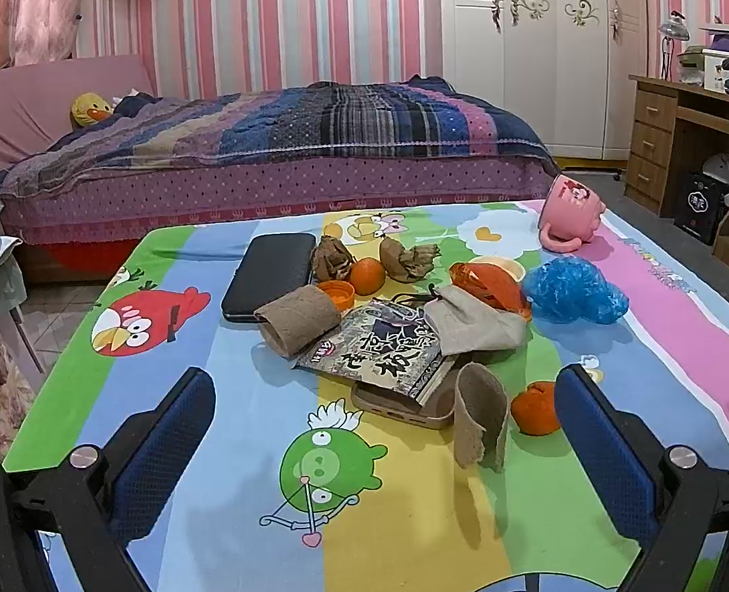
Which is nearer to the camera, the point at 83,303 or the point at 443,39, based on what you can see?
the point at 83,303

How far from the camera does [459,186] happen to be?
1178 mm

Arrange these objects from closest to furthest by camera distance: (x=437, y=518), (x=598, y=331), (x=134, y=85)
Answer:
1. (x=437, y=518)
2. (x=598, y=331)
3. (x=134, y=85)

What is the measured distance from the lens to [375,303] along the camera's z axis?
0.364 meters

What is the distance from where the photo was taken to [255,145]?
114.1 centimetres

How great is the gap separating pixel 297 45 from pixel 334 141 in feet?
6.782

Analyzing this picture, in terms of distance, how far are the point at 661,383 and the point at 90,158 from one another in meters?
1.595

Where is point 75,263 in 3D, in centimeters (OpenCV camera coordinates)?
(-110.9, -9.4, 130.3)

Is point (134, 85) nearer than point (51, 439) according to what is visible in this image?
No

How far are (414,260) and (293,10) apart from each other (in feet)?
9.655

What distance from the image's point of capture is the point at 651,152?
176.0cm

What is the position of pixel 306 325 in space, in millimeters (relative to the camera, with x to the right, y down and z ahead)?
(-45, 23, 322)

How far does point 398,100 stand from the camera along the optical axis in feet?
4.600

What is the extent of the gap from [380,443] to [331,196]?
102.3 centimetres

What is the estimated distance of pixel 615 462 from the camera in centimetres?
7.2

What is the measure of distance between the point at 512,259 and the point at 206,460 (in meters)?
0.342

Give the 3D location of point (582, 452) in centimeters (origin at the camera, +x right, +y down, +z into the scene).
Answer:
(5.4, 4.1, 8.8)

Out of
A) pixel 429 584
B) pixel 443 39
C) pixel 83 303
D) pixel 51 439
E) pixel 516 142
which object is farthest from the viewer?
pixel 443 39

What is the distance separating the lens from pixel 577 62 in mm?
2137

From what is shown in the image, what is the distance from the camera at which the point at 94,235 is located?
123.0cm

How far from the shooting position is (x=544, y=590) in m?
0.158

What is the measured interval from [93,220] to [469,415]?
56.97 inches

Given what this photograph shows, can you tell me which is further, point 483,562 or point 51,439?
point 51,439
